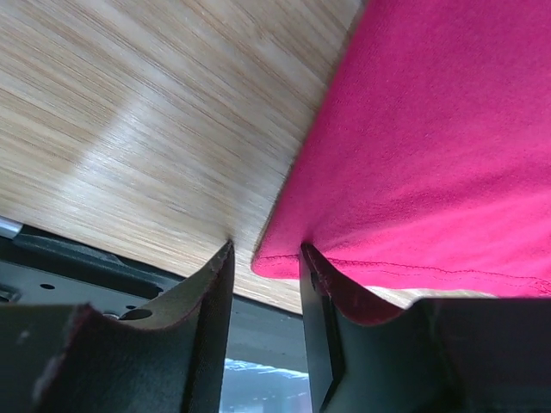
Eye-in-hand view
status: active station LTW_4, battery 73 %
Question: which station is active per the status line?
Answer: The active station is LTW_4.

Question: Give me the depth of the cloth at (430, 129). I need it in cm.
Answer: 9.4 cm

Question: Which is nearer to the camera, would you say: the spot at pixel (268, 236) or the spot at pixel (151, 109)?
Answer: The spot at pixel (151, 109)

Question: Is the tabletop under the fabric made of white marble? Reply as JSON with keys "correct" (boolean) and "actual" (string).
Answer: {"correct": false, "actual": "light wood-grain surface"}

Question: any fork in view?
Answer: No, no fork visible.

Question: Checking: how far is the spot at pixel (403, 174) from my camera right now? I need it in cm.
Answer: 10.7 cm

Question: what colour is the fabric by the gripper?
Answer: The fabric is bright pink.

